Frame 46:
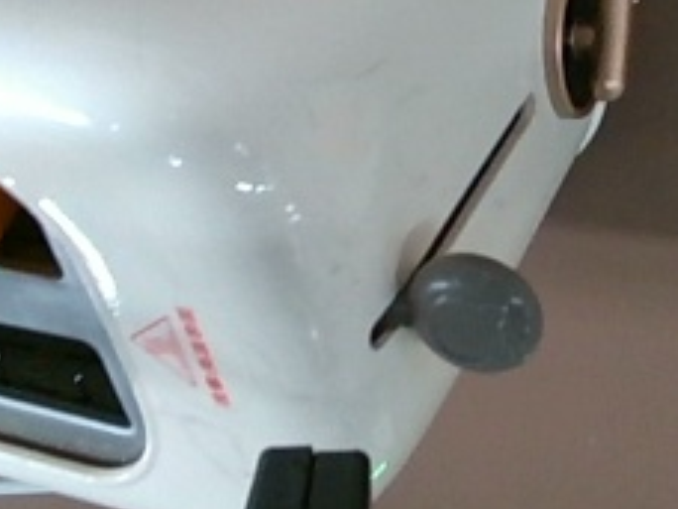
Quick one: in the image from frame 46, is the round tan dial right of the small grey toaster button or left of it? right
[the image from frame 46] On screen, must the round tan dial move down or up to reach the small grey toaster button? down
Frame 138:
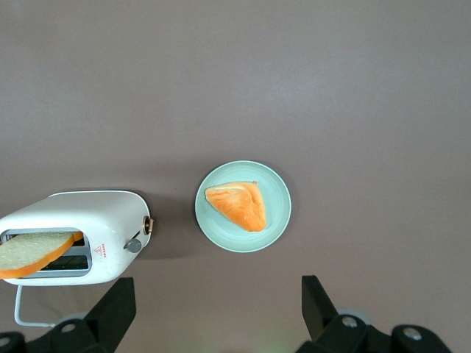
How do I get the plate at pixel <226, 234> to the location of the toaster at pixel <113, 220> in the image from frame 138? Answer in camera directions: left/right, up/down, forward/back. left: 18.2 cm, up: 5.4 cm, back: 14.6 cm
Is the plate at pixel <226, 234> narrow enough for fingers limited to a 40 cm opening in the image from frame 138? yep
